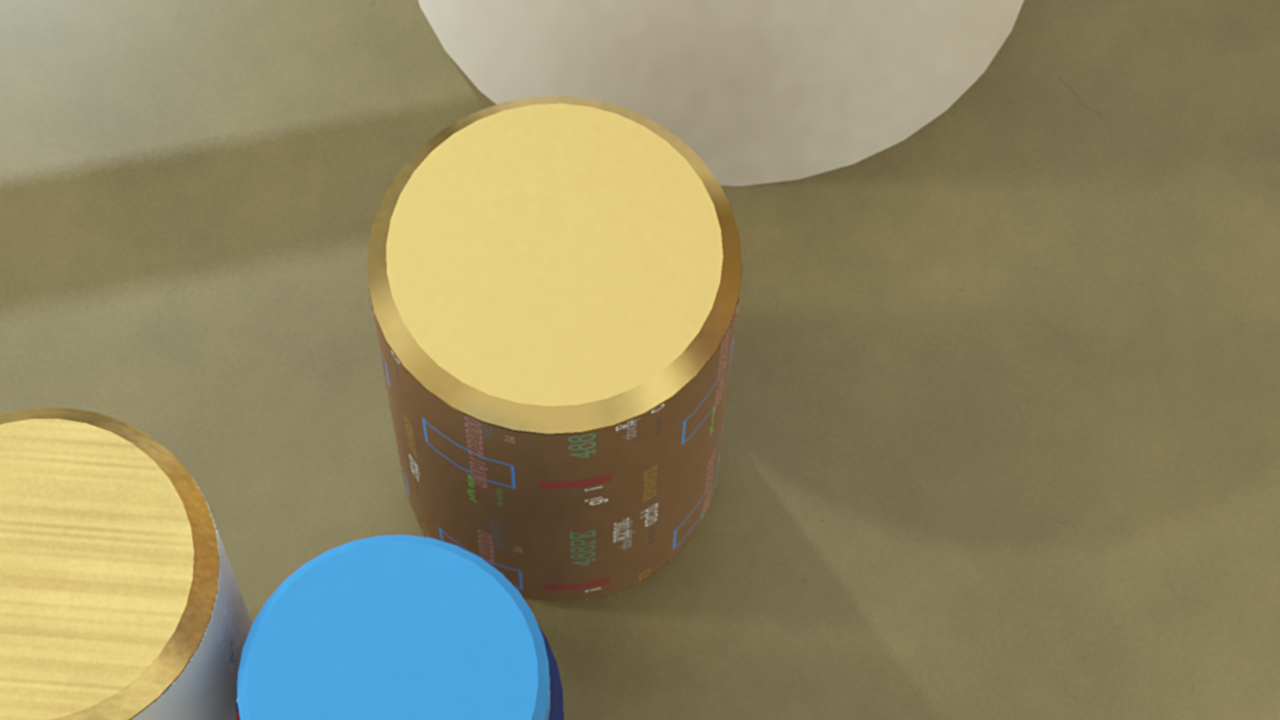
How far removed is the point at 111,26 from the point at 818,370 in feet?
0.65

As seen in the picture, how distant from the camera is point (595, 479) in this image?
53.1 cm

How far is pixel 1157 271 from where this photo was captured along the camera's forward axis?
2.099 feet

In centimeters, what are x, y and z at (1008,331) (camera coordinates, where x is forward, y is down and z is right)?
(63.3, -0.7, 8.8)

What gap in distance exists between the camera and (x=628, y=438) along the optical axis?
0.52 m

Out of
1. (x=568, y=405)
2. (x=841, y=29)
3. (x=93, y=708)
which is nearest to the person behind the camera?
(x=93, y=708)

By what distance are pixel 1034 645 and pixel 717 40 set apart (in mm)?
155

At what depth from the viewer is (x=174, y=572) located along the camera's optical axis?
47.6 cm

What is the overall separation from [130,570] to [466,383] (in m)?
0.07

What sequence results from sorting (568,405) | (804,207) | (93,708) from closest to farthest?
(93,708)
(568,405)
(804,207)

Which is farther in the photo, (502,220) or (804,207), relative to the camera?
(804,207)

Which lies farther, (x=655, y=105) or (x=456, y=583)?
(x=655, y=105)

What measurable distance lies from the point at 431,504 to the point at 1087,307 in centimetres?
17.0

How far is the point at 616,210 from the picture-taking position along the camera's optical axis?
1.708 ft

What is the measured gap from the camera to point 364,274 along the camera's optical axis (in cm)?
63.6

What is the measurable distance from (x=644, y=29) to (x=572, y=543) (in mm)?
114

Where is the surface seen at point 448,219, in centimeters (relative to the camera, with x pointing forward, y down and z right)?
(51.9, -2.8, -3.8)

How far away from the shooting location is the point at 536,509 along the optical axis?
54.4 cm

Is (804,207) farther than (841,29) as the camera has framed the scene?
Yes

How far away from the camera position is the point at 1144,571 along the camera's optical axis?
1.997 feet

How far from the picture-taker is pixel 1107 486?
2.025ft

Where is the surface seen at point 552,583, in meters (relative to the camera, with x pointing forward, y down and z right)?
(0.586, 0.050, -0.019)

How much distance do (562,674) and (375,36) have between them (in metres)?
0.17
